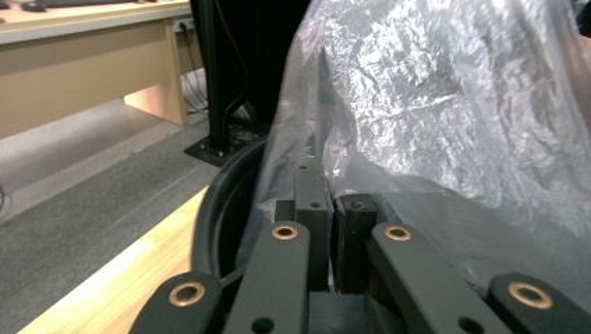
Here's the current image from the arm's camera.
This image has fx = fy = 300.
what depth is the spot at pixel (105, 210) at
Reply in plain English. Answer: That's 1.39 m.
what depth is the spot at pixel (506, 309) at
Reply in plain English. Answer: That's 0.05 m.
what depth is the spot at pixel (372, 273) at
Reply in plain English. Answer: That's 0.07 m.
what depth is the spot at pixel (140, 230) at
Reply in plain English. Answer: That's 1.31 m.
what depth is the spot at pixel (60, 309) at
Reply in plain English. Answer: That's 0.38 m.
